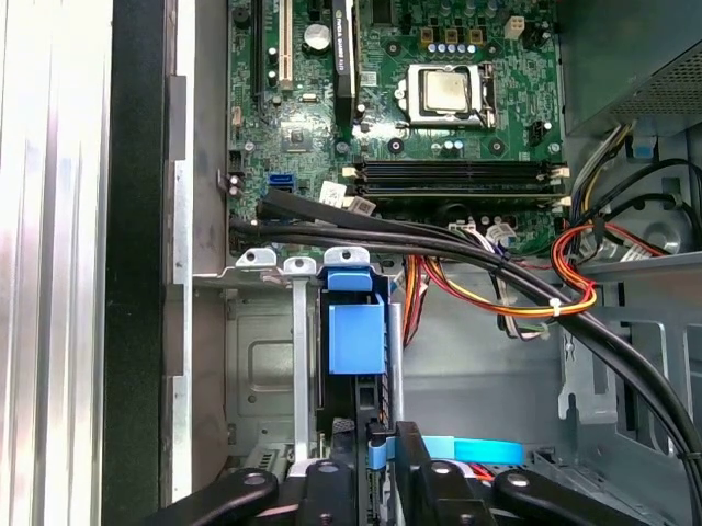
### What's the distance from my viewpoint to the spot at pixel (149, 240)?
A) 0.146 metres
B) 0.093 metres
A

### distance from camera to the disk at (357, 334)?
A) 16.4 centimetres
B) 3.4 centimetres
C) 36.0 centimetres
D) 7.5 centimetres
A

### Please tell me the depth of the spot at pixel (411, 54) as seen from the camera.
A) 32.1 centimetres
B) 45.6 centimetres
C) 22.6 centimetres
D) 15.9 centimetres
A

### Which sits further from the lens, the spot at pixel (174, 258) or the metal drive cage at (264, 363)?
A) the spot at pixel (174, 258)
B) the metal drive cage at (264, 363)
B

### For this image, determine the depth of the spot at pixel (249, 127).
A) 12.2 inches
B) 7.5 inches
A

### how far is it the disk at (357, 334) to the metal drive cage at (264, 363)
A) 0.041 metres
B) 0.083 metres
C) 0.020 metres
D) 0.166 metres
D

